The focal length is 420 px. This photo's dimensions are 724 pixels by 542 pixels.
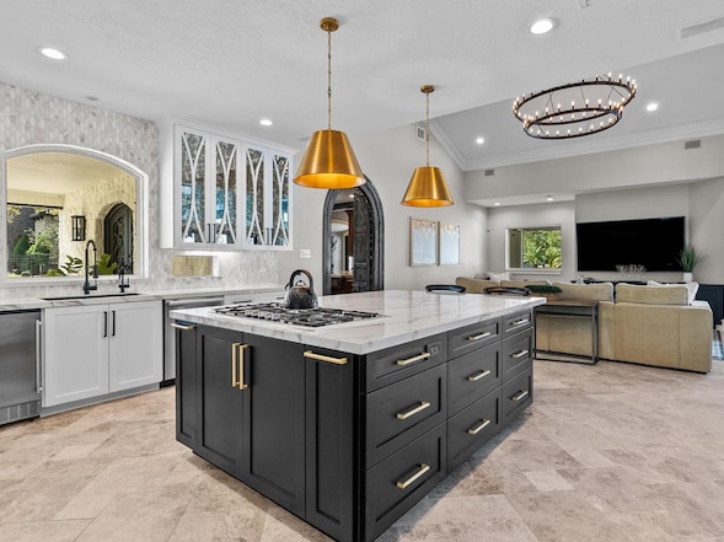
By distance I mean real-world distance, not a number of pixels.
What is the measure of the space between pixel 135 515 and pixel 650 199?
9.32 metres

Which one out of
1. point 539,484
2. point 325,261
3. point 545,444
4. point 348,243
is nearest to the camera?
point 539,484

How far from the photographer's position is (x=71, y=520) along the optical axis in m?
1.97

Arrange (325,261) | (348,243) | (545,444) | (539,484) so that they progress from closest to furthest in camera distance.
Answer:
(539,484) < (545,444) < (325,261) < (348,243)

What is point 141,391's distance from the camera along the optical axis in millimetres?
3835

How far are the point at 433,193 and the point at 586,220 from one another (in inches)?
269

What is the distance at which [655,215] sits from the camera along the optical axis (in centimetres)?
794

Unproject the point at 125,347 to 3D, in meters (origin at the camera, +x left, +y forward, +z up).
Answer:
(2.03, 3.64, -0.65)

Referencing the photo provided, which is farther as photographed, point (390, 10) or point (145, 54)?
point (145, 54)

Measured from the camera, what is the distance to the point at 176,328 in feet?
8.16

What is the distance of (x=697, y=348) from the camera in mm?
4272

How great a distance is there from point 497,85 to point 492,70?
1.02 feet

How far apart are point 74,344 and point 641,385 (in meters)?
4.99

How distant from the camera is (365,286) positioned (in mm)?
7228

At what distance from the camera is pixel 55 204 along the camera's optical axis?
3884 millimetres

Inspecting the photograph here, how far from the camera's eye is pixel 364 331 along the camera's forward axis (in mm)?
1813

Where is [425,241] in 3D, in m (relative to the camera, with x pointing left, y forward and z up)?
(-1.25, 8.17, 0.58)

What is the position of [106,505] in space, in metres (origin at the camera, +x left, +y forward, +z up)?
(1.24, 2.08, -1.14)

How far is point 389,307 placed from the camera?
2.65 m

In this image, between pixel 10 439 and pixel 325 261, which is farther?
pixel 325 261

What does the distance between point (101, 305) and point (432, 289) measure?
3.11 m

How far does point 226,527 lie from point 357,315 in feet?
3.72
